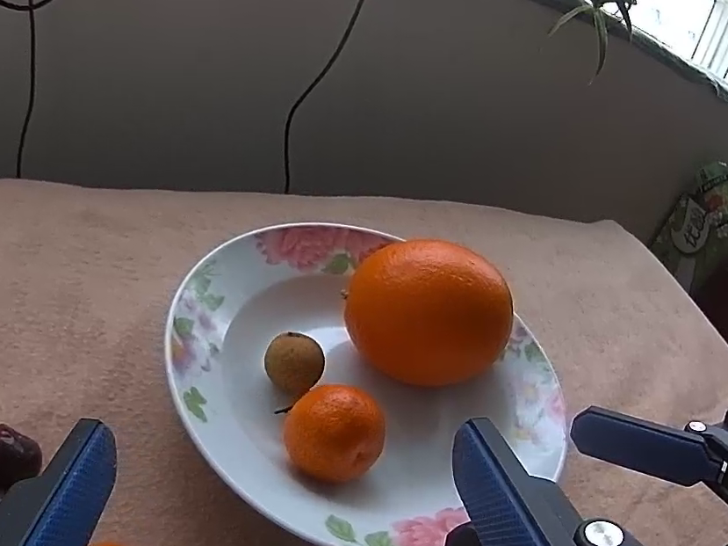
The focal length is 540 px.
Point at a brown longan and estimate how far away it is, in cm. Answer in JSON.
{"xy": [292, 362], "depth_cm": 21.6}
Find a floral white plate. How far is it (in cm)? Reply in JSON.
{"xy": [226, 303], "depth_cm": 23.4}
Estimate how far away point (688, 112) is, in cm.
58.8
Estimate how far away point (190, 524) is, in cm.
17.7
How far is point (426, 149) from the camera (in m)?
0.527
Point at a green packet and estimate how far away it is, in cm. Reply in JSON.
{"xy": [709, 224], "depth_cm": 65.2}
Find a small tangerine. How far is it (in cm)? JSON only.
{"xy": [333, 432], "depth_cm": 18.1}
